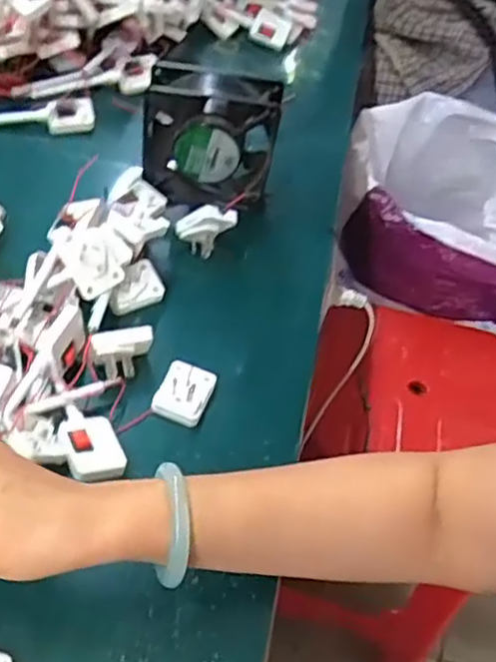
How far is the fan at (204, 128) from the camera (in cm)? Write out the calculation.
Edge pixels: (189, 65), (190, 209)
True size ≈ 13.2 cm
Size in the image = √((190 - 189)² + (209 - 65)²) = 144 px
Focal length ≈ 680 px
Distance from the camera = focal length × true size / size in the image = 680 × 13.2 / 144 = 62.3 cm
